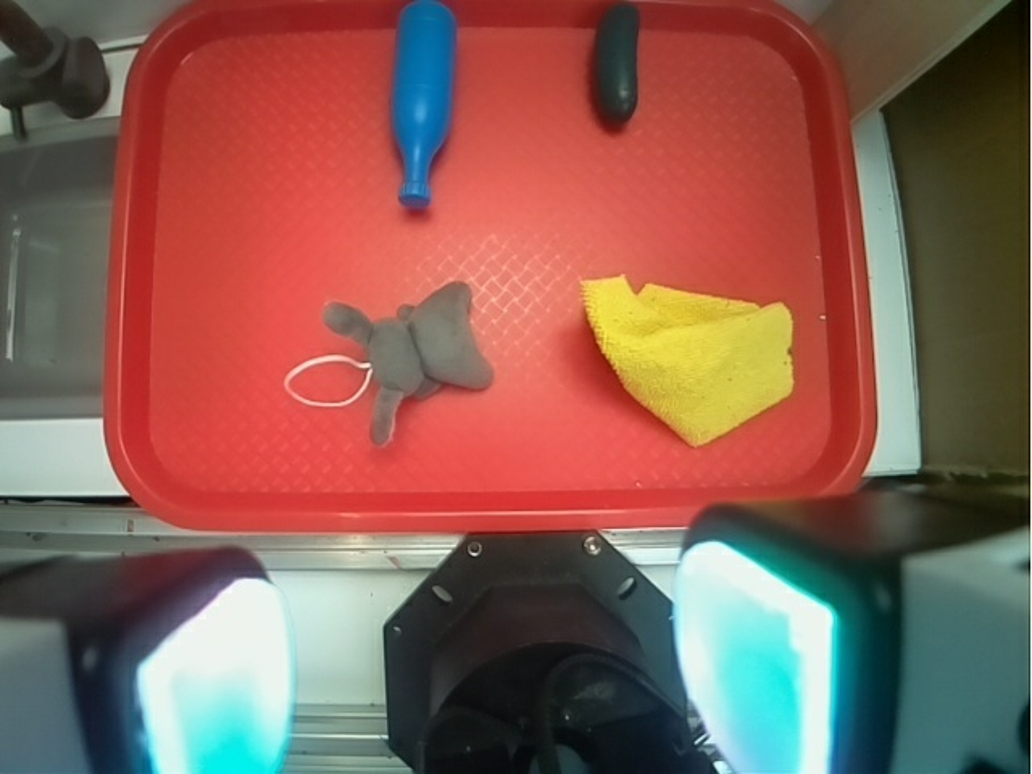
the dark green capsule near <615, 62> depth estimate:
27.3 centimeters
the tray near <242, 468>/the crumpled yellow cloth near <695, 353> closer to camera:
the crumpled yellow cloth
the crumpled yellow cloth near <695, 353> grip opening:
7.0 centimeters
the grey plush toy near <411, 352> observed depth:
25.9 centimeters
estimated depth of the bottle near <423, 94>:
27.2 centimeters
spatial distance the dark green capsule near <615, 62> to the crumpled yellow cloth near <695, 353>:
16.3 centimeters
